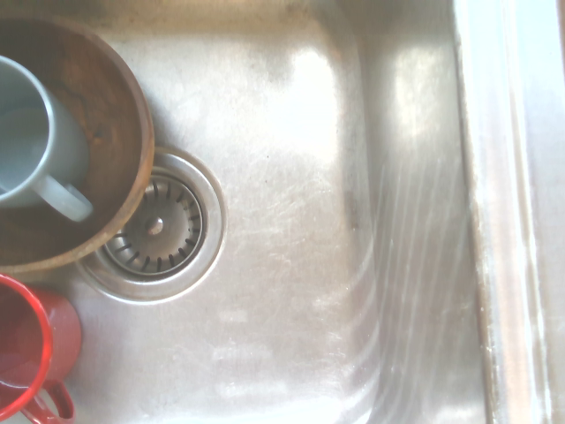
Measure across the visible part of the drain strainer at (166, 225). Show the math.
Physical span ≈ 7.3 cm
Edge pixels: (134, 272), (190, 191)
Span in the image = √((190 − 134)² + (272 − 191)²) = 98 px
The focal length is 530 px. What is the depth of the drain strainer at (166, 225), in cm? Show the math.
Distance from the camera = focal length × physical span / span in the image = 530 × 7.3 / 98 = 39.5 cm
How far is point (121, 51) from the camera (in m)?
0.399
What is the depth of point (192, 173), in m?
0.396
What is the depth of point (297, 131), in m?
0.393
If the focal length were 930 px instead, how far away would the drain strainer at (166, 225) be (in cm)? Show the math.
Distance from the camera = focal length × physical span / span in the image = 930 × 7.3 / 98 = 69.3 cm
